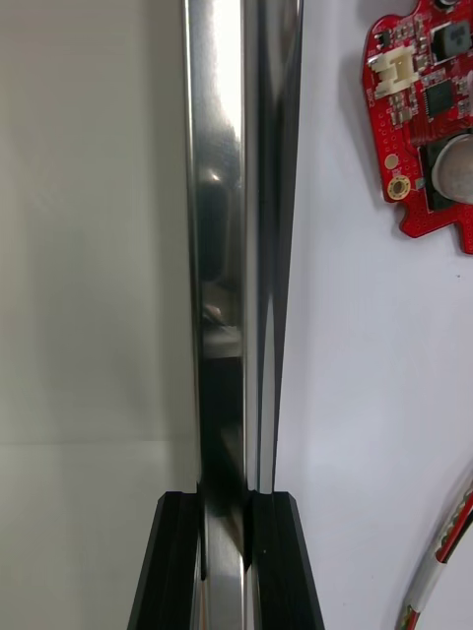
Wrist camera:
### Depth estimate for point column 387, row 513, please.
5.2 in

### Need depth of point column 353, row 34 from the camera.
3.7 in

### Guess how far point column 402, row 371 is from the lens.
4.7 in

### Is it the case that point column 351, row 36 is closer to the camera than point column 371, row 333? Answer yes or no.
yes

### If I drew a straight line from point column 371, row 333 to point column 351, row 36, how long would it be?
3.1 in

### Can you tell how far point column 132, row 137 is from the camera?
3.9 in

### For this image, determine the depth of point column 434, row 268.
4.4 in

